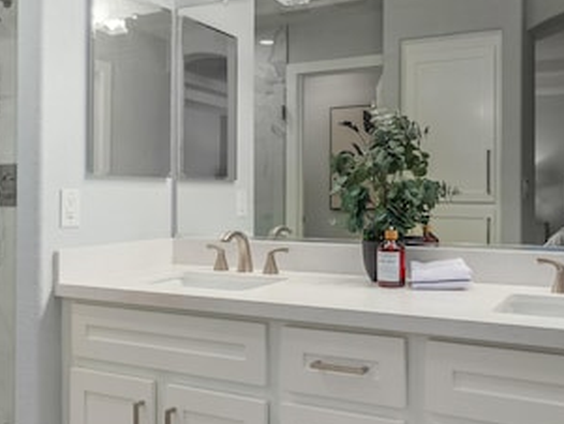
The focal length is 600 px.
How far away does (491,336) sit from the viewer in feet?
4.40

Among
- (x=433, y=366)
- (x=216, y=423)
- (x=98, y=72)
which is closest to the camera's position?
(x=433, y=366)

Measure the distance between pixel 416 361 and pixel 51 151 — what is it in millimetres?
1346

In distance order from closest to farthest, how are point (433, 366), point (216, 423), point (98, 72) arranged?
point (433, 366), point (216, 423), point (98, 72)

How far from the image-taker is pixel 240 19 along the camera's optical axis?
2.38m

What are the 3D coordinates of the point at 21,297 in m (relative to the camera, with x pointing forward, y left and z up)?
(2.04, 0.86, -0.28)

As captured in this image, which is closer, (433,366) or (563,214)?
(433,366)

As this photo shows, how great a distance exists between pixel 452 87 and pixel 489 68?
130 mm

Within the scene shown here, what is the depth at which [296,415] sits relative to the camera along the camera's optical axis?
5.27ft

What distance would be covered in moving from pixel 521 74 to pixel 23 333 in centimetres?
182

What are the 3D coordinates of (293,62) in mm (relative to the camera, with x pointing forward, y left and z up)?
(2277, -46, 572)

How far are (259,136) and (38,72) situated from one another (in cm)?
82

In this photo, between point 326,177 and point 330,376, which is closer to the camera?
point 330,376

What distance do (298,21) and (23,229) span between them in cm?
123

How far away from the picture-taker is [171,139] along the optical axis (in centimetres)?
252

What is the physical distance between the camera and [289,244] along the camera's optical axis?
2.28 meters

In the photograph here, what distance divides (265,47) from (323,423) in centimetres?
142

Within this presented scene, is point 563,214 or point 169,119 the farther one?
point 169,119

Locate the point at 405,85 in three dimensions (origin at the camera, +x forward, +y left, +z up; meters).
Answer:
(2.04, -0.43, 0.44)

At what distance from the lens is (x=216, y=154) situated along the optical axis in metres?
2.46

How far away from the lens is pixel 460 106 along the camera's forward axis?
194 centimetres

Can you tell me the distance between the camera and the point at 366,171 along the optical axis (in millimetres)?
1968

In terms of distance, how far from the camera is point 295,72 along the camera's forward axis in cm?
227
